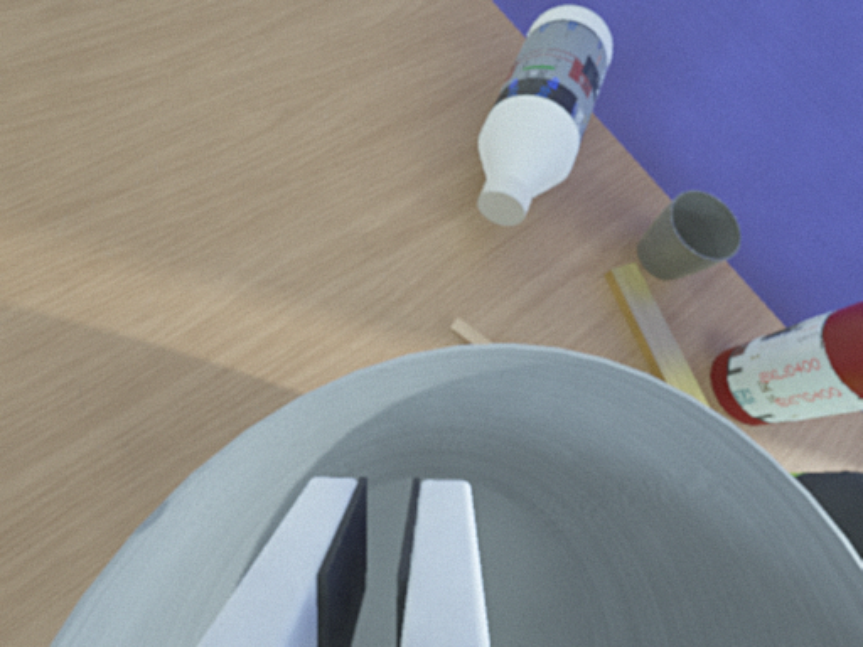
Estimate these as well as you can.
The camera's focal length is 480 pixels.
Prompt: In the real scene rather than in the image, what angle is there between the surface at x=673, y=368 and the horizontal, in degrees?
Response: 0

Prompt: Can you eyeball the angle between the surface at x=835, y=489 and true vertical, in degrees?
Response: 32

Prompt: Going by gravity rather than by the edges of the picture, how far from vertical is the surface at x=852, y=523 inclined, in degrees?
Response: 32

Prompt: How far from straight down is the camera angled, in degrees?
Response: 23

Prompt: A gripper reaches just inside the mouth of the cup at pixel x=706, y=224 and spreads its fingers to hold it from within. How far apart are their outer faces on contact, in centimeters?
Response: 4.9

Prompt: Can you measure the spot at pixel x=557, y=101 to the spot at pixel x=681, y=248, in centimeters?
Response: 11.9

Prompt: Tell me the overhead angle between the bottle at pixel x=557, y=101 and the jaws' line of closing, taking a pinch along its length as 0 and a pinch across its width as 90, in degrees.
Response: 69

